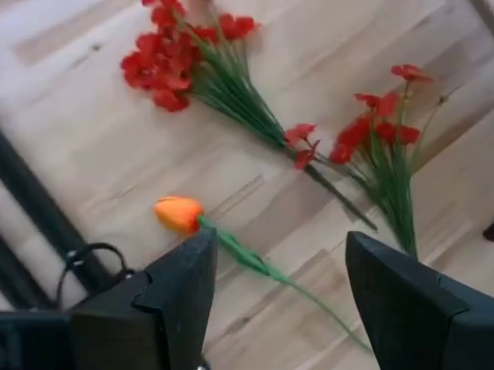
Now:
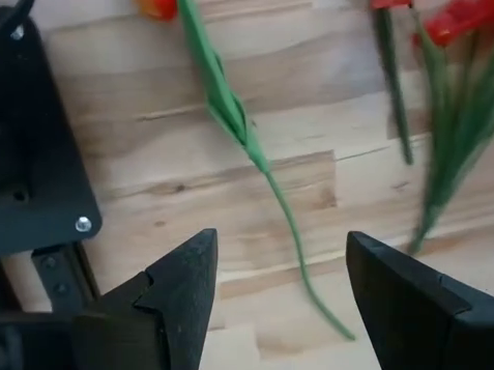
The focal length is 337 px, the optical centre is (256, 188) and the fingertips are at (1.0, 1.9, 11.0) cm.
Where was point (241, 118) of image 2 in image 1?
[259, 261]
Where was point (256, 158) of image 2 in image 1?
[279, 278]
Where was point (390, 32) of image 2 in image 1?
[315, 170]
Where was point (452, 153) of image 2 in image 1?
[397, 209]
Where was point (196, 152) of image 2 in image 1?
[245, 293]
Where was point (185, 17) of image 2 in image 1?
[206, 225]
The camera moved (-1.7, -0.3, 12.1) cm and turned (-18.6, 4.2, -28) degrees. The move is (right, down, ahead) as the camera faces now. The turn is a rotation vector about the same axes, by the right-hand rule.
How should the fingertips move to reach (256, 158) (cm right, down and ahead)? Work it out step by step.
Match in image 1: (279, 278)
Lens distortion: small, but the shift is too small to rely on once the turn is undone
Estimated depth ≈ 21.4 cm
Right of the camera = (x − centre x) × depth ÷ focal length = (256 − 256) × 21.4 ÷ 337 = 0.0 cm
Down from the camera = (y − centre y) × depth ÷ focal length = (158 − 188) × 21.4 ÷ 337 = -1.9 cm
From the fingertips = (right, down, depth) − fingertips = (0.0, -1.9, 21.4) − (1.0, 1.9, 11.0) = (-1.0, -3.8, 10.4) cm
Would closing now pinch that exact spot? no
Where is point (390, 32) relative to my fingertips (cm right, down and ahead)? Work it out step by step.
Match in image 1: (315, 170)
Lens distortion: small
Without the rotation = (315, 170) rotated by (18.6, -4.2, 28) degrees = (322, 86)
Parallax in x = 322 − 390 = -68 px
Pixels from centre = 322 − 256 = 66 px
Depth = (focal length × move right − pixels from centre × move ahead) ÷ parallax = (337 × (-1.7) − 66 × 12.1) ÷ (-68) = (-572.9 − 798.6) ÷ (-68) = -1371.5 ÷ (-68) = 20.2 cm
Right of the camera = (x − centre x) × depth ÷ focal length = (390 − 256) × 20.2 ÷ 337 = 8.0 cm
Down from the camera = (y − centre y) × depth ÷ focal length = (32 − 188) × 20.2 ÷ 337 = -9.4 cm
From the fingertips = (right, down, depth) − fingertips = (8.0, -9.4, 20.2) − (1.0, 1.9, 11.0) = (7.0, -11.3, 9.2) cm
Would closing now pinch that exact spot? no
